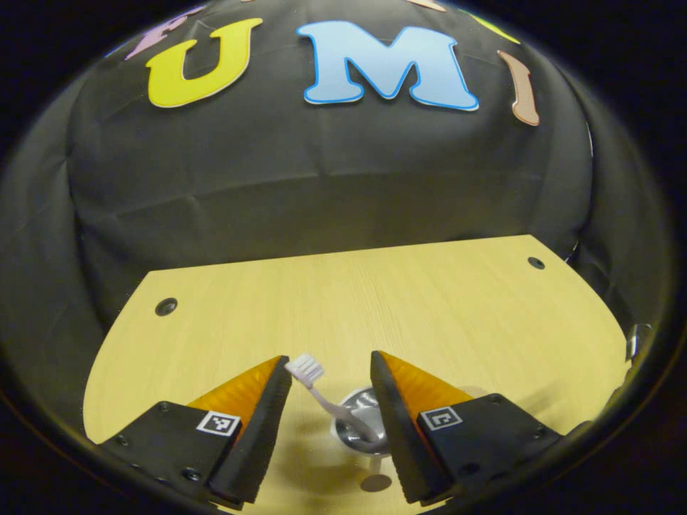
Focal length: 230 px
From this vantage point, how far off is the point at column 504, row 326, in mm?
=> 316 mm
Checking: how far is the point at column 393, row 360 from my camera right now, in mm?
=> 127 mm
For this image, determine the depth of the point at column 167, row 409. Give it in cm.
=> 4.9 cm
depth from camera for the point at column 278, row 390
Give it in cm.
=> 9.6 cm
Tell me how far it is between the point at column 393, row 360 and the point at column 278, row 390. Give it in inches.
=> 2.8 in
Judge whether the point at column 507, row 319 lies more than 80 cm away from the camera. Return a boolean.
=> false
